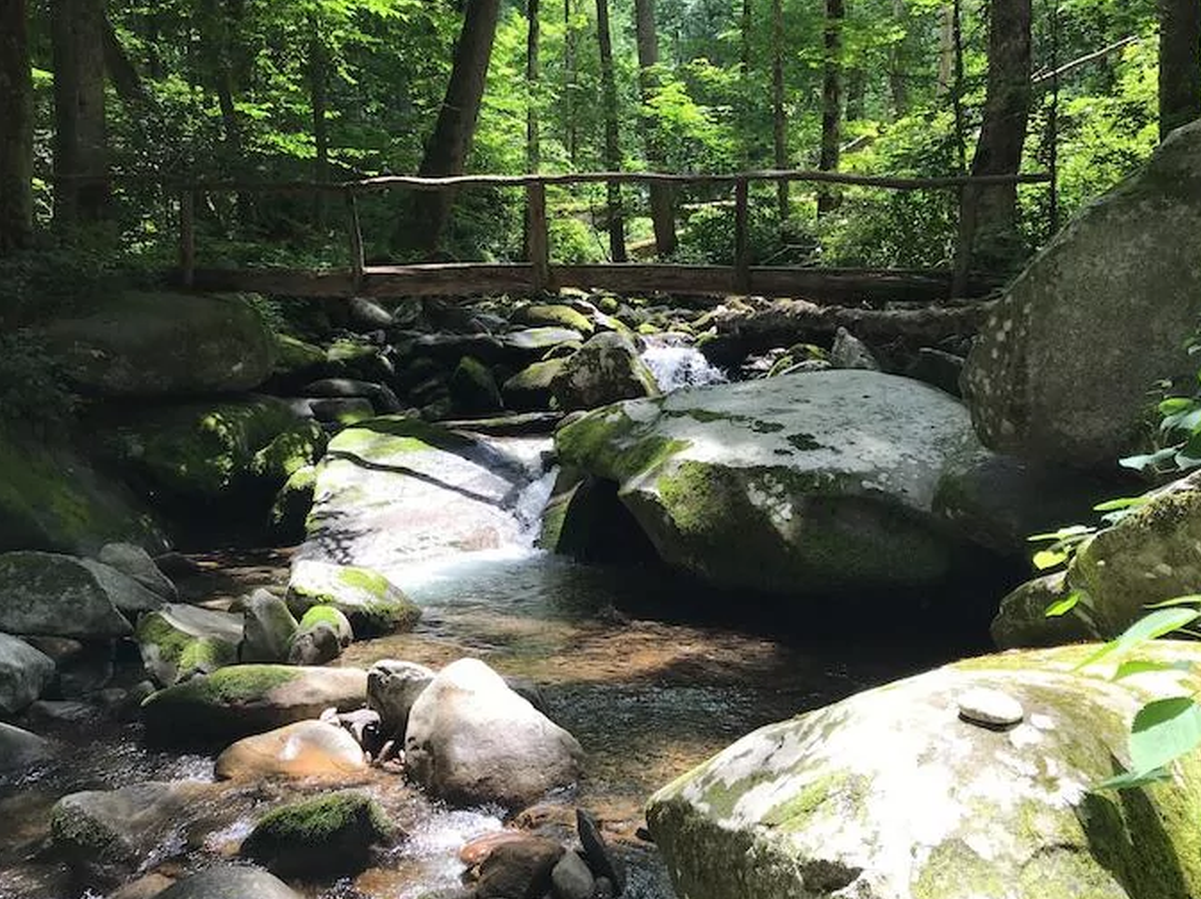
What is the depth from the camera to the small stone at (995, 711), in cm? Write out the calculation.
Opposite edges: (957, 702), (1025, 716)
Real span across the line of sight: about 14.9 cm
Span in the image = sqrt((1025 - 957)^2 + (716 - 702)^2) = 69 px
Focal length: about 1050 px
Depth = focal length * real span / span in the image = 1050 * 14.9 / 69 = 226.7 cm
